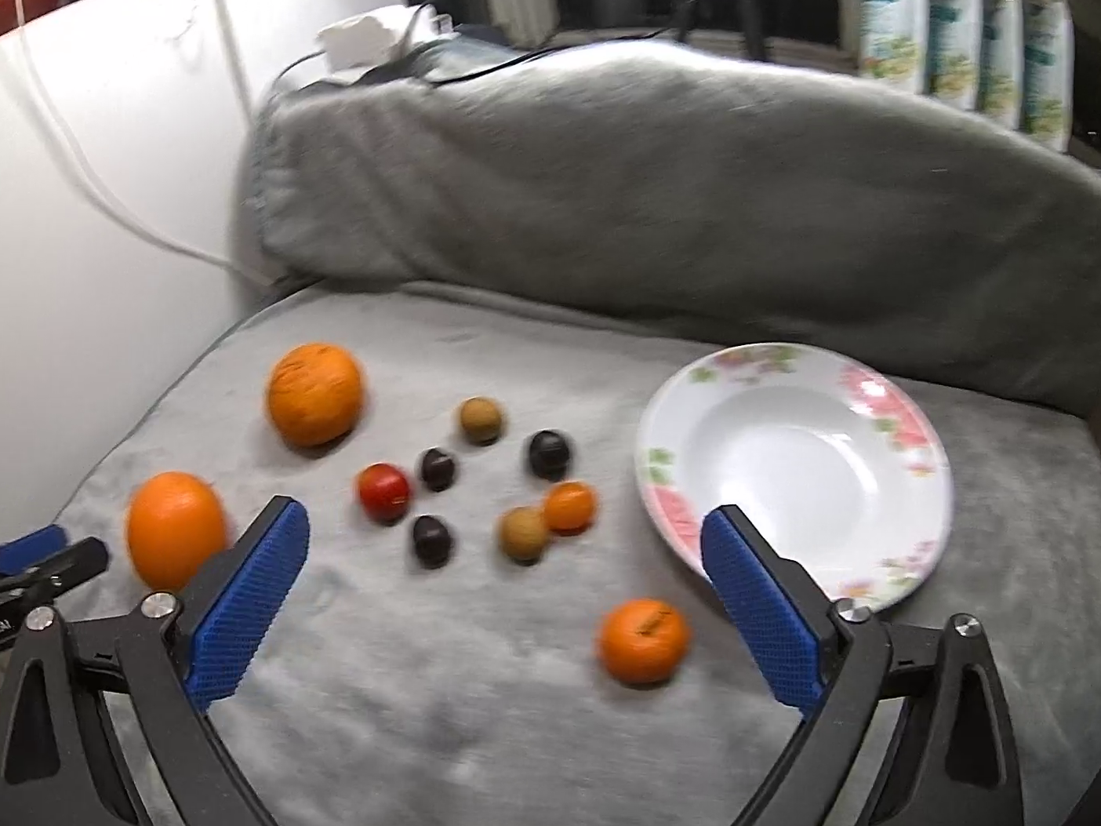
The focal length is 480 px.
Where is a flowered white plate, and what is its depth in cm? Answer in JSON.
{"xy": [797, 470], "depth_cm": 23.1}
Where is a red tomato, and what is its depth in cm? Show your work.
Position in the image: (384, 491)
Opposite edges: (371, 465), (399, 521)
Size in the image = √((399 - 371)² + (521 - 465)²) = 63 px
Actual size ≈ 3.5 cm
Depth = focal length × actual size / size in the image = 480 × 3.5 / 63 = 26.7 cm
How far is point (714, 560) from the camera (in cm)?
10.0
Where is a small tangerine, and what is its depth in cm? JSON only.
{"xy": [643, 641], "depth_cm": 16.1}
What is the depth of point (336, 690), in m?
0.178
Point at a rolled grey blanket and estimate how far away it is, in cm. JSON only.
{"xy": [655, 186], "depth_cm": 27.5}
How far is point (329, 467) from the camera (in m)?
0.295
